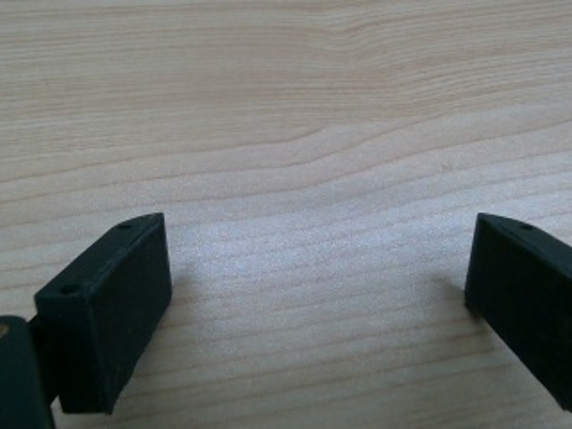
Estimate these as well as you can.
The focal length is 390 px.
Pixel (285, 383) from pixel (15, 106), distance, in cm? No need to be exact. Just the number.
13
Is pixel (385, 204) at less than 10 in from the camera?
yes
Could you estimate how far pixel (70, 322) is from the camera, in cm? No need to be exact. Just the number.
6
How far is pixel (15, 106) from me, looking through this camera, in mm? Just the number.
138
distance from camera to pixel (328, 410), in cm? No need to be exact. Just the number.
10
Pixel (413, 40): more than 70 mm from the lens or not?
yes
